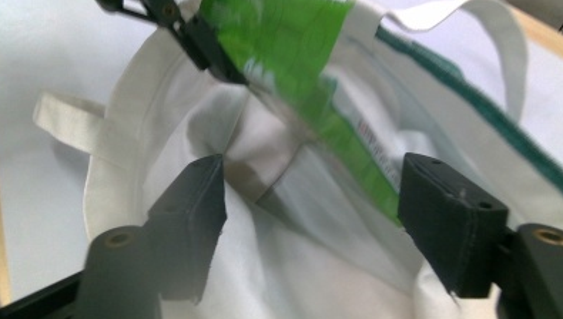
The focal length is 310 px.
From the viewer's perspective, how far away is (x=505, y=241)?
0.068 m

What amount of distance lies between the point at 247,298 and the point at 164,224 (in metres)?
0.101

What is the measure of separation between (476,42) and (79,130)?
365 mm

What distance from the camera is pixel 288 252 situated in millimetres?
195

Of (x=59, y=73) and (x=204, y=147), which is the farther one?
(x=59, y=73)

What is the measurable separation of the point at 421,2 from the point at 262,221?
322 millimetres

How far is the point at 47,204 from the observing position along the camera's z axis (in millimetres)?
240

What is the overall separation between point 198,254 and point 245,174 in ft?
0.503

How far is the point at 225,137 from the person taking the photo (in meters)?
0.219

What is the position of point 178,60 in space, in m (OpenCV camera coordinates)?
(-0.077, -0.075, 0.233)

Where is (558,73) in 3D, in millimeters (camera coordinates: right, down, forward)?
(262, -82, 287)

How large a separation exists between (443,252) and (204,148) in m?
0.158

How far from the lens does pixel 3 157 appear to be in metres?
0.265

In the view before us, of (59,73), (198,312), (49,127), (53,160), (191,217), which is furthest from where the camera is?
(59,73)

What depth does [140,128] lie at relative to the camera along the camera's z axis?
0.216m

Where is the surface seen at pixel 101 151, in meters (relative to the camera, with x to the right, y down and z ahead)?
(-0.112, -0.005, 0.195)

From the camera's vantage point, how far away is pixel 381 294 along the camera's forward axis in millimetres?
182

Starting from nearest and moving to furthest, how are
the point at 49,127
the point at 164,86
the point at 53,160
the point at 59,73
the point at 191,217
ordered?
1. the point at 191,217
2. the point at 49,127
3. the point at 164,86
4. the point at 53,160
5. the point at 59,73

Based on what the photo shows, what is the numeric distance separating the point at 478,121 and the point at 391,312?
4.55 inches

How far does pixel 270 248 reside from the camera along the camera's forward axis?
0.646ft

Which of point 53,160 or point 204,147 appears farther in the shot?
point 53,160

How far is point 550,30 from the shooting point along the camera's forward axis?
344 millimetres

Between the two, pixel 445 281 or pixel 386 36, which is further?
pixel 386 36
